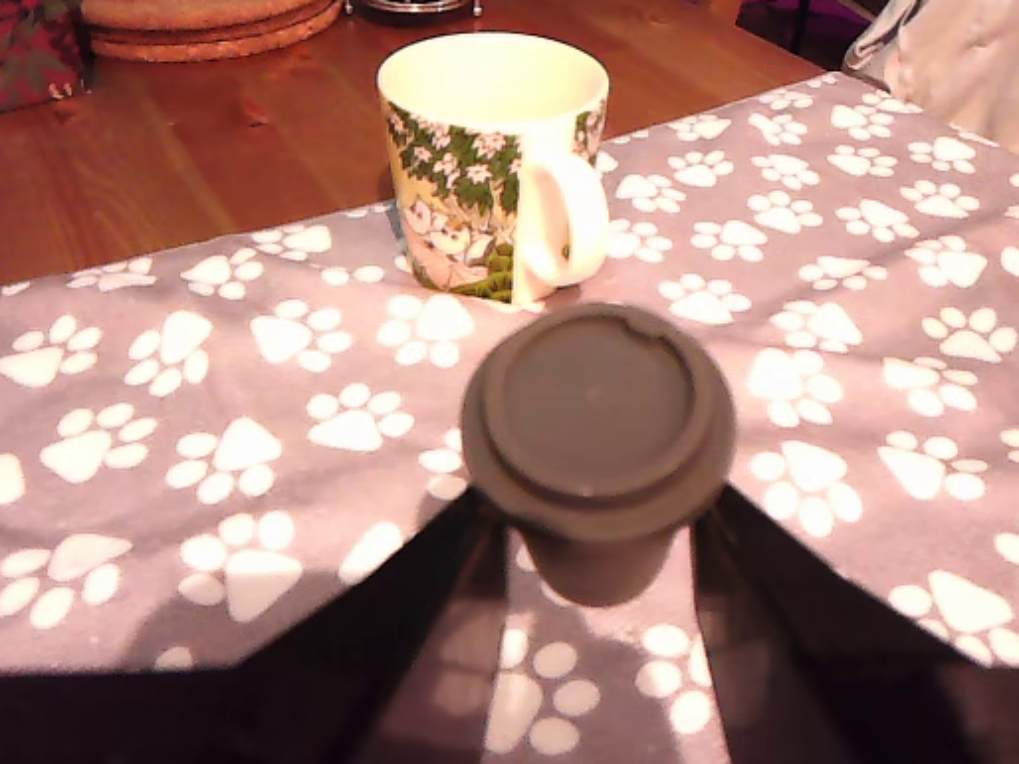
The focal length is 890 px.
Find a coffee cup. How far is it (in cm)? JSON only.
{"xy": [490, 159], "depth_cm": 29.9}
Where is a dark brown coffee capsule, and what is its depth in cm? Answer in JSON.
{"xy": [599, 423], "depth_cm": 11.1}
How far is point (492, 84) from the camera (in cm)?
36.1
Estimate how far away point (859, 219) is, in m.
0.404
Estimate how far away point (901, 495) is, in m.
0.271
